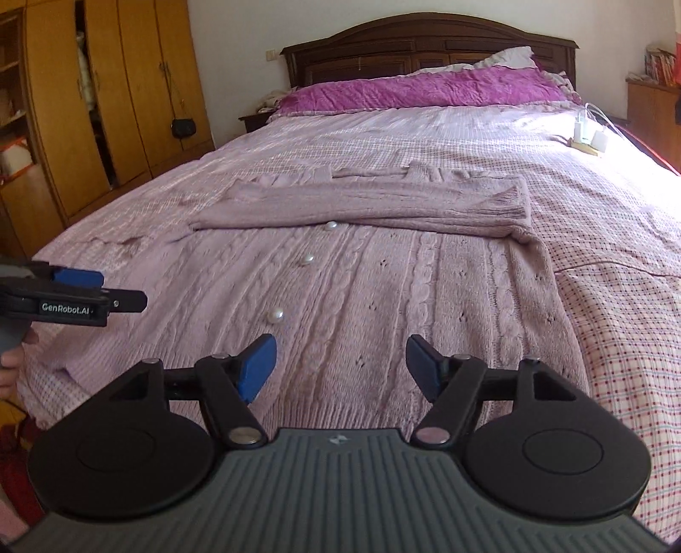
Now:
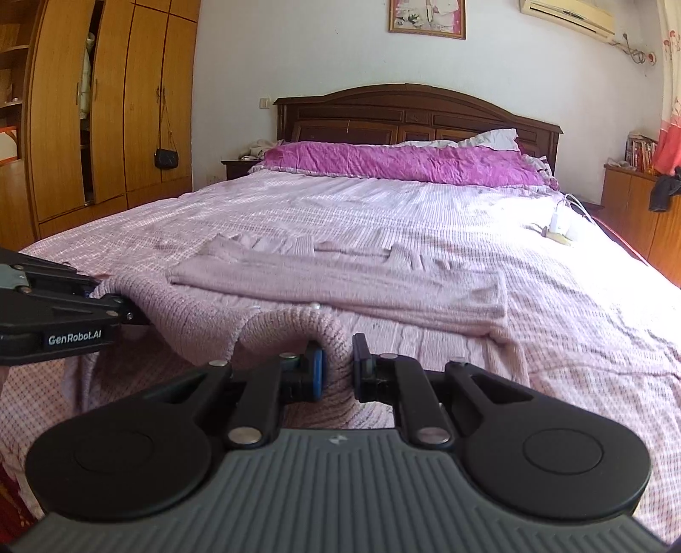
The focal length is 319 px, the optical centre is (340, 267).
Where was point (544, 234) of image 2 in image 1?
[569, 145]
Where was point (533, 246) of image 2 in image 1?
[556, 155]
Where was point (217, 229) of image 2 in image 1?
[237, 176]
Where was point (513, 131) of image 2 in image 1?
[528, 48]
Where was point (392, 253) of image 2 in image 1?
[410, 170]
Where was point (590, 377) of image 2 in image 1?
[621, 275]
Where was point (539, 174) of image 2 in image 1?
[560, 90]
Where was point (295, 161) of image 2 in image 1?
[311, 104]
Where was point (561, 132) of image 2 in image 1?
[576, 47]
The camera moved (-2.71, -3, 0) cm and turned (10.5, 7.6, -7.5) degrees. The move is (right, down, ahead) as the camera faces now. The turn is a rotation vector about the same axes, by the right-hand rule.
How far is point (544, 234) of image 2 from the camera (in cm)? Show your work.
Same point in image 1: (569, 145)
Lens distortion: too large to triangulate
Depth by eye ≈ 80.4 cm
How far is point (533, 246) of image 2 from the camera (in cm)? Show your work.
Same point in image 1: (556, 155)
Lens distortion: too large to triangulate
Depth by eye ≈ 61.8 cm
